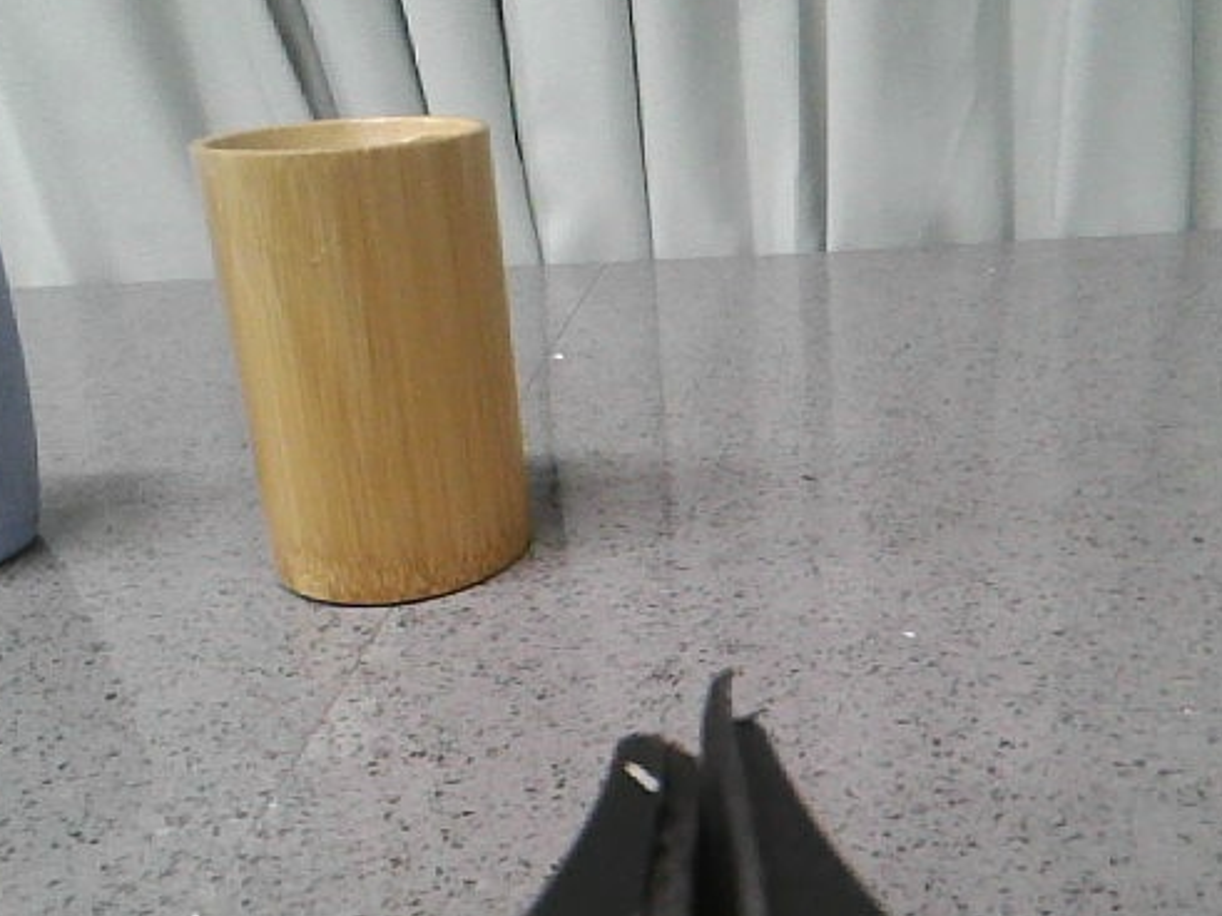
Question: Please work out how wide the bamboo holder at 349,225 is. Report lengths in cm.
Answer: 7.5

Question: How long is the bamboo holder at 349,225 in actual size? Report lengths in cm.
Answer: 15.0

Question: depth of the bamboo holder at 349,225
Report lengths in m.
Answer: 0.318

